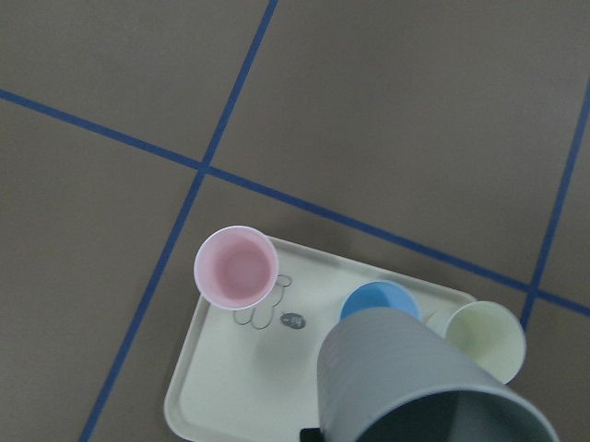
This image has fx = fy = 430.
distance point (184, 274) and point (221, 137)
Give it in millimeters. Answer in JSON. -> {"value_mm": 163}
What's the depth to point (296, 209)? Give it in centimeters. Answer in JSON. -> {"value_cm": 48.9}
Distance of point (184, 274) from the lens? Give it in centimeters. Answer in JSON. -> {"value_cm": 47.4}
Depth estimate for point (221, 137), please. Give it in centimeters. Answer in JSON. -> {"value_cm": 50.0}
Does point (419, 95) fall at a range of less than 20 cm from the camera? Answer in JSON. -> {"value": false}
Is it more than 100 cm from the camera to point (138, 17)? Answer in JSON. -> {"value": false}
